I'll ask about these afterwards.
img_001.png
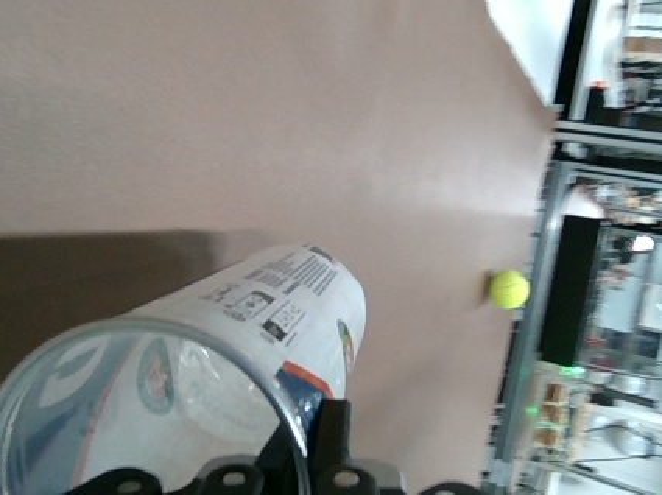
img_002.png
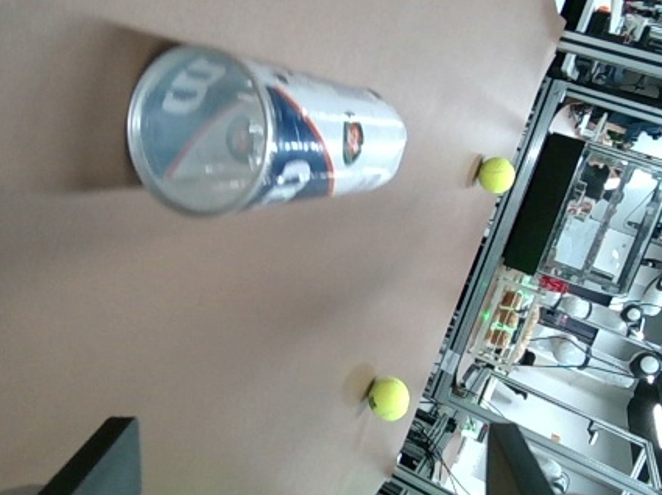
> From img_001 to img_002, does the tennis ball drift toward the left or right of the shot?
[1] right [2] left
2
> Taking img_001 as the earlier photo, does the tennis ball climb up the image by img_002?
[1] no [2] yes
1
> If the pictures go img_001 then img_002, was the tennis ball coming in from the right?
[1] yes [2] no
1
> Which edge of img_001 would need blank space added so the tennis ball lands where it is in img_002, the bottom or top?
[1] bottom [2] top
2
